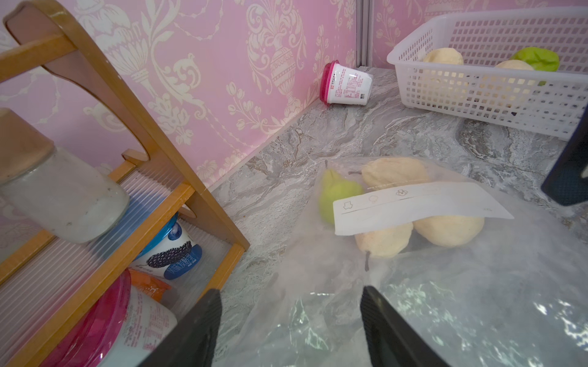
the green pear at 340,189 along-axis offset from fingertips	18.4 centimetres
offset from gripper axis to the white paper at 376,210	right by 8.2 centimetres / down by 2.7 centimetres
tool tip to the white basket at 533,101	44.5 centimetres
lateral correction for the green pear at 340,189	right
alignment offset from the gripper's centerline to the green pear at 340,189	right by 6.6 centimetres / down by 5.0 centimetres
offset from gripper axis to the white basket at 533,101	right by 35.8 centimetres / up by 4.8 centimetres
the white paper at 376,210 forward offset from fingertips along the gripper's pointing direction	10.3 centimetres
